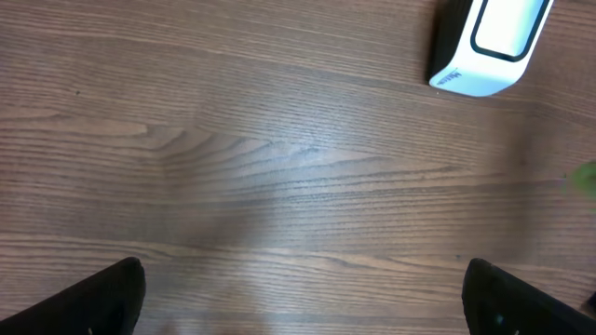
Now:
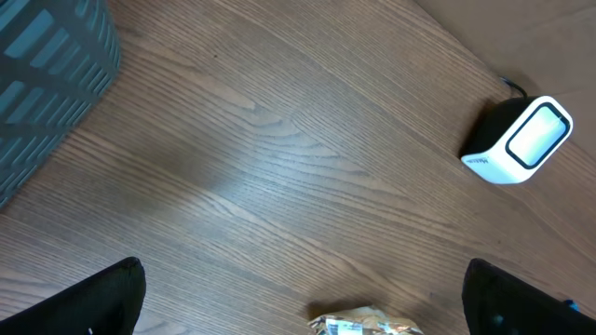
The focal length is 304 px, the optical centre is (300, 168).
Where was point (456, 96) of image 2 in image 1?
[393, 12]
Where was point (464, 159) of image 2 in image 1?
[433, 83]
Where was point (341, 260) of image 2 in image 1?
[323, 259]
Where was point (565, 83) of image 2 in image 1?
out of view
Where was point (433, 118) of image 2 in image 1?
[373, 51]
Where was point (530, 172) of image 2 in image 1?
[523, 63]
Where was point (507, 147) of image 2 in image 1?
[475, 45]
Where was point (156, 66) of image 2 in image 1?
[16, 131]
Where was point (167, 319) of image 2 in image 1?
out of view
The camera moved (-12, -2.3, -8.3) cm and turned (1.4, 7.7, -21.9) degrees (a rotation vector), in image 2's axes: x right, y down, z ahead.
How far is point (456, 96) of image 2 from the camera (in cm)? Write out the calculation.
Match in image 1: (393, 12)
Lens distortion: small
Corrected for the turn = (393, 12) rotated by (-1.4, -7.7, 21.9) degrees = (397, 63)
Parallax in x = 397 - 456 = -59 px
Pixels from centre = 397 - 300 = 97 px
Depth = (focal length × move right - pixels from centre × move ahead) / parallax = (304 × (-12) - 97 × (-8.3)) / (-59) = (-3648 - (-805.1)) / (-59) = -2842.9 / (-59) = 48.2 cm
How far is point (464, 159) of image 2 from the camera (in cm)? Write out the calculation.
Match in image 1: (433, 83)
Lens distortion: small
Corrected for the turn = (433, 83) rotated by (-1.4, -7.7, 21.9) degrees = (406, 140)
Parallax in x = 406 - 464 = -58 px
Pixels from centre = 406 - 300 = 106 px
Depth = (focal length × move right - pixels from centre × move ahead) / parallax = (304 × (-12) - 106 × (-8.3)) / (-58) = (-3648 - (-879.8)) / (-58) = -2768.2 / (-58) = 47.7 cm
